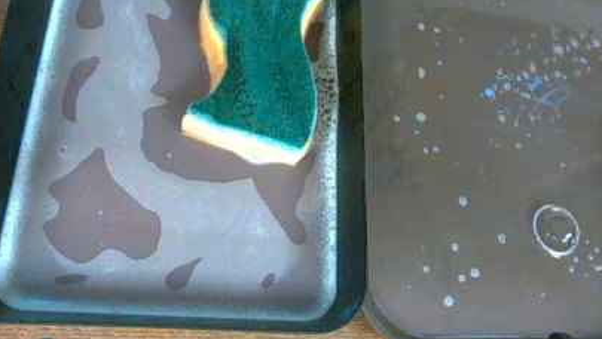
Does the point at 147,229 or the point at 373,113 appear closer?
the point at 147,229

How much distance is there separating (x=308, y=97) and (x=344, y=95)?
33mm

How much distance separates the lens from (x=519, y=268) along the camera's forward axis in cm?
29.2

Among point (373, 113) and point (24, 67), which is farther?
point (373, 113)

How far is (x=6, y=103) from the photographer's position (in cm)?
24.8

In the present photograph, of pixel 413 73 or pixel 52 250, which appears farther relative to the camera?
pixel 413 73

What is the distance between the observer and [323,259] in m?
0.268

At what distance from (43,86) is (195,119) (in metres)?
0.091

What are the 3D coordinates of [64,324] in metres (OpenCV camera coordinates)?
(-0.111, 0.073, 0.223)

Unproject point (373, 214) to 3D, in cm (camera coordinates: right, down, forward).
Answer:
(4.3, 2.7, 28.5)

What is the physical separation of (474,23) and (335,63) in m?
0.120

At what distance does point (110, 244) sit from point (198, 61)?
119 millimetres

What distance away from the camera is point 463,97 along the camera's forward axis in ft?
1.074

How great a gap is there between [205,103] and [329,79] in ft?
0.274

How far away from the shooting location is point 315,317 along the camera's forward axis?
0.257 metres

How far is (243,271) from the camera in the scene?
10.18 inches

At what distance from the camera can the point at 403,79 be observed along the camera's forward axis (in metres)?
0.323

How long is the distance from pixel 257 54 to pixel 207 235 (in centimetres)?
10.4

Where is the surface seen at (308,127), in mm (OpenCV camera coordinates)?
(4, -23, 266)

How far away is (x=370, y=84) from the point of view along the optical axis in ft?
1.038

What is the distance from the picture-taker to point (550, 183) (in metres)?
0.318
